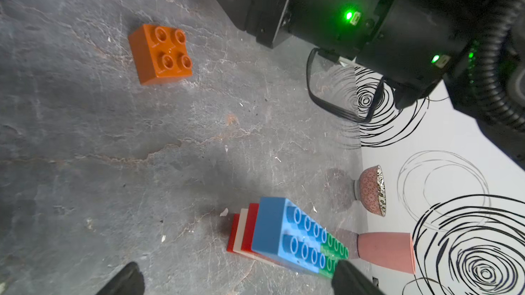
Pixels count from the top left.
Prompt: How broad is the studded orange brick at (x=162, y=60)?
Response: It's about 3.6cm across.

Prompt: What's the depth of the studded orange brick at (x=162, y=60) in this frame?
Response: I'd estimate 15.0cm.

